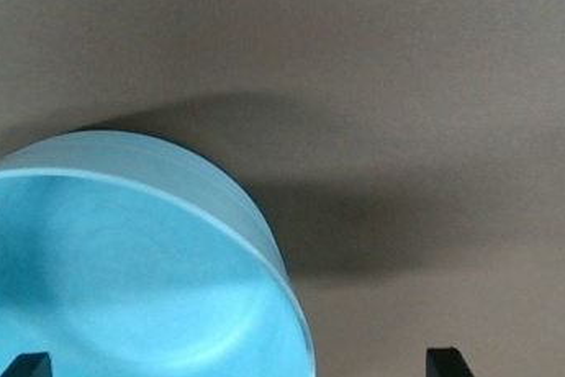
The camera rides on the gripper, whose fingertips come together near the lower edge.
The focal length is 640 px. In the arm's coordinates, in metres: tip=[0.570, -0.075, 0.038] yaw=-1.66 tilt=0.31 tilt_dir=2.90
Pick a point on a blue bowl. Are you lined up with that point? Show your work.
Blue bowl: at (82, 369)
Spot straight below the gripper: (252, 270)
Error right in the picture ≈ -0.058 m
Error up in the picture ≈ -0.039 m
Picture right, in the arm's axes = (cos(yaw), sin(yaw)) = (cos(-1.66), sin(-1.66)) = (-0.089, -0.996)
Picture up, in the arm's axes = (-sin(yaw), cos(yaw)) = (0.996, -0.089)
Move = error right · picture right + error up · picture up = -0.058 · (-0.089, -0.996) + (-0.039) · (0.996, -0.089) = (-0.034, 0.061) m
Target = tip + move = (0.570, -0.075) + (-0.034, 0.061) = (0.536, -0.014) m
Distance to move = √((-0.034)² + 0.061²) = 0.070 m
Lined up (within 0.02 m)? 0.070 ≥ 0.02, so no
